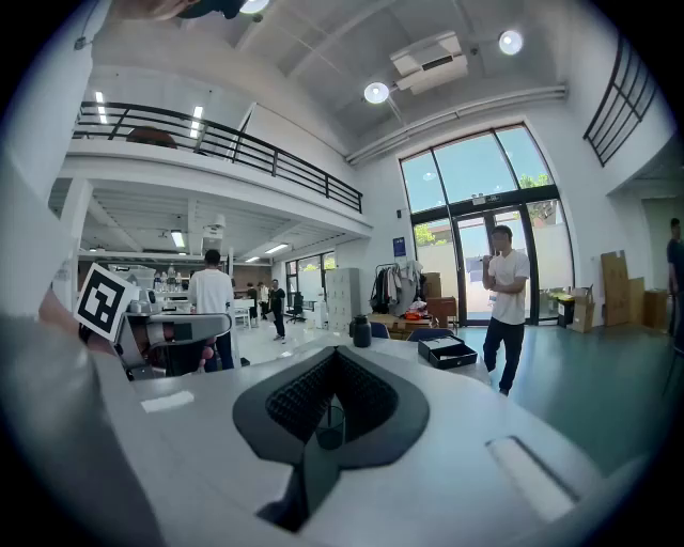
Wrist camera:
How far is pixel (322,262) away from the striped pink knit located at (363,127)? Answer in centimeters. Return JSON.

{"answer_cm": null}

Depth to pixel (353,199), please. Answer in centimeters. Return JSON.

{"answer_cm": 411}

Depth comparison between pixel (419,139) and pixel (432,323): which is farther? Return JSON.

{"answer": "pixel (419,139)"}

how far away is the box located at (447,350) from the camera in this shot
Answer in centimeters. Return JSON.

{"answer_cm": 74}

